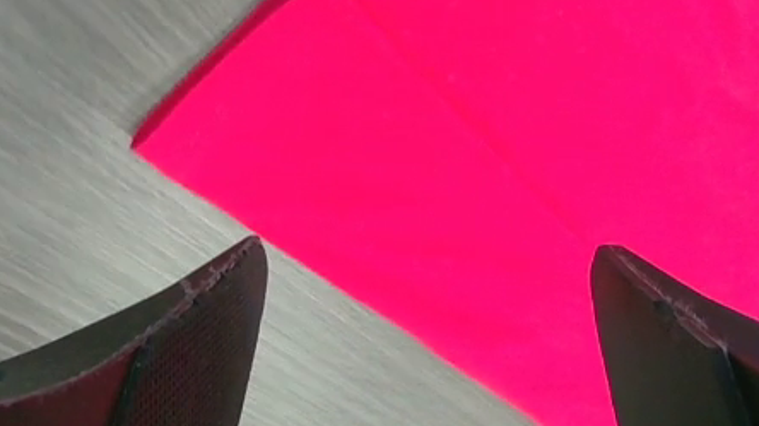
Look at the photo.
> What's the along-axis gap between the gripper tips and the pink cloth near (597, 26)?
~18.6 cm
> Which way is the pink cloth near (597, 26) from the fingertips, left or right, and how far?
Right 7.9 cm
